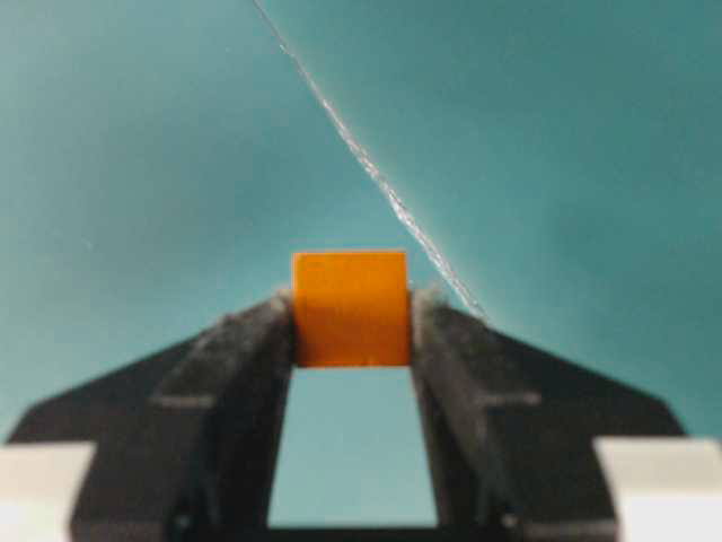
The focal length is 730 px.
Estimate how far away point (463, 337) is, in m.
0.117
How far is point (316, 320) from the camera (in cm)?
15.3
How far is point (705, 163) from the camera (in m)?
0.296
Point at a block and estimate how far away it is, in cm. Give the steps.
Position in the image: (350, 294)
Opposite edges: (350, 252), (353, 366)
Size in the image = sqrt((353 - 350)**2 + (366 - 252)**2) = 114 px
Actual size ~ 2.4 cm
Depth = focal length * actual size / size in the image = 730 * 2.4 / 114 = 15.4 cm
